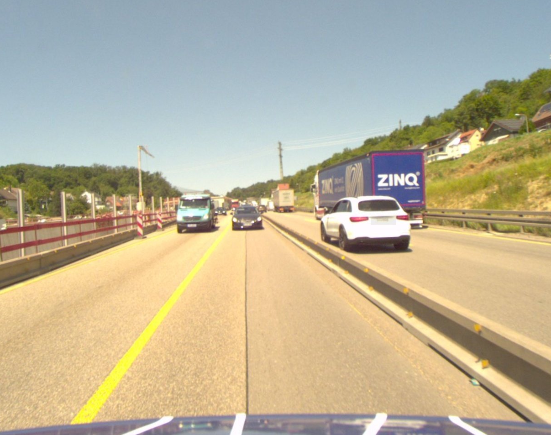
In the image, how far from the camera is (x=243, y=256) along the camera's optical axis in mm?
12993

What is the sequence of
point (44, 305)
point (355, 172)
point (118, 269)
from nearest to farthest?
point (44, 305), point (118, 269), point (355, 172)

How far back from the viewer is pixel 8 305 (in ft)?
23.6

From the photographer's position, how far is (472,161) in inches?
2384

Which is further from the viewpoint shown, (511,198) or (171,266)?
(511,198)

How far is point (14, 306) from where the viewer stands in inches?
279

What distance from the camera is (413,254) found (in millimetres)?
11149

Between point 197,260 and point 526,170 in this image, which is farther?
point 526,170

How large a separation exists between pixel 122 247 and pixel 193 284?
9725 millimetres

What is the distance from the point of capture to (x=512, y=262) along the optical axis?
34.9 feet

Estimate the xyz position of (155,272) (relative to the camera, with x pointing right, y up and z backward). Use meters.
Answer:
(-3.07, -1.39, -10.31)

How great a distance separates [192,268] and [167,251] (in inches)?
172

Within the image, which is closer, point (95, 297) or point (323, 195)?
point (95, 297)

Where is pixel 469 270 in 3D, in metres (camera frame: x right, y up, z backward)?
(4.28, -1.18, -9.75)

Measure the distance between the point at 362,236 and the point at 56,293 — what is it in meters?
7.12

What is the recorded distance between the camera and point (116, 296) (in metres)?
7.72

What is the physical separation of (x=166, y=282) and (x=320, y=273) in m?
3.49

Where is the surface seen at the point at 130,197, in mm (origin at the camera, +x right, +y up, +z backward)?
(-14362, 1954, -39507)

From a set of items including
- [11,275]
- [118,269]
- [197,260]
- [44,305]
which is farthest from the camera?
[197,260]

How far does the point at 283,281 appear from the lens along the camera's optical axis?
28.7 feet

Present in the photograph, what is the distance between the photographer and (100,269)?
11.1m

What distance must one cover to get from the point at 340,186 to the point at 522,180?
9983 millimetres

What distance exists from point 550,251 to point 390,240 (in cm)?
549
